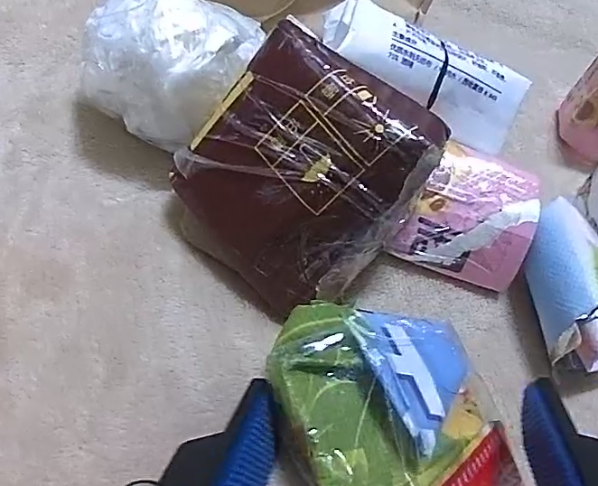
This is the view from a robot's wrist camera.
Who's farther from the camera here, the spot at (44,293) or the spot at (68,88)? -> The spot at (68,88)
Looking from the camera, how much further away is the spot at (294,298) than the spot at (180,484)? No need to be exact. -> 5 centimetres
How far into the scene is the spot at (247,318), counting from the camera? No need to be exact. -> 14 centimetres
